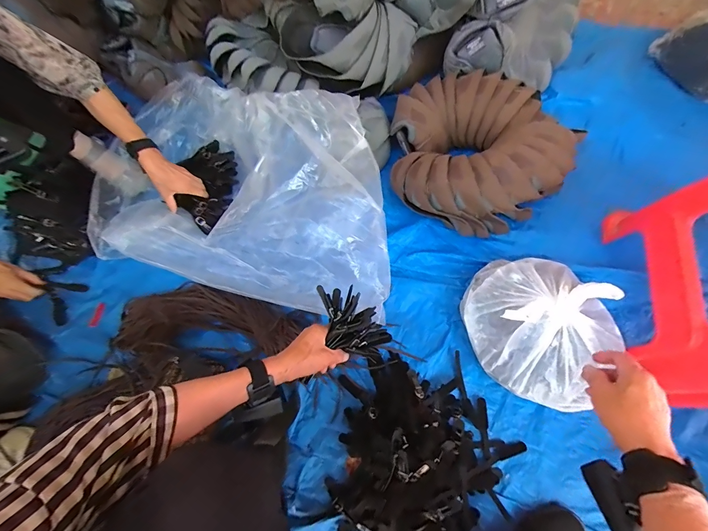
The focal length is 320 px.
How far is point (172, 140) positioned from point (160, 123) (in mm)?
47

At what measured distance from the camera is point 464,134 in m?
0.74

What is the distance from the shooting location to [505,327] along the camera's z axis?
0.63 metres

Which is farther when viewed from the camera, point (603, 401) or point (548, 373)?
point (548, 373)

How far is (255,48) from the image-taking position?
0.83 m

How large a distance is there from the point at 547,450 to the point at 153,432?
655 millimetres

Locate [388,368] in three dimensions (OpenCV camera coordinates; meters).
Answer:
(0.072, 0.216, 0.666)

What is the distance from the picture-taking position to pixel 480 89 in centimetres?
69.8

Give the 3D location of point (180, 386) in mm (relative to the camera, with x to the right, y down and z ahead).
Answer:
(-206, 144, 379)

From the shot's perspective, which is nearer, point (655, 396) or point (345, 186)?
point (655, 396)

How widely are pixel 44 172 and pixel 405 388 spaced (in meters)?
0.90

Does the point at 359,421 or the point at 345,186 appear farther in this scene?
the point at 345,186

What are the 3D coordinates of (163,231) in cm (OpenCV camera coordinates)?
(-43.8, -7.8, 73.1)

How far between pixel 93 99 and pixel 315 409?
78.5 centimetres

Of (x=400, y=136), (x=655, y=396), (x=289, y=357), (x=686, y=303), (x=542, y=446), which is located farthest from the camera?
(x=400, y=136)

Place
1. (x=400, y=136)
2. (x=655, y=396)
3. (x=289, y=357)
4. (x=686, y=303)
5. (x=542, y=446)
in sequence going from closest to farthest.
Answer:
1. (x=655, y=396)
2. (x=289, y=357)
3. (x=686, y=303)
4. (x=542, y=446)
5. (x=400, y=136)

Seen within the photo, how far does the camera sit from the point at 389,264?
27.91 inches

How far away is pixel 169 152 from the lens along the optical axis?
0.85 metres

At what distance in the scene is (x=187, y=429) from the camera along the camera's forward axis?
359 mm

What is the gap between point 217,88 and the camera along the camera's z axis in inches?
32.58

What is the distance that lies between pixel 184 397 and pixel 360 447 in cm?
34.6

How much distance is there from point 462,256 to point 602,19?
2.869 feet

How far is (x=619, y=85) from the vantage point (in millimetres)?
850
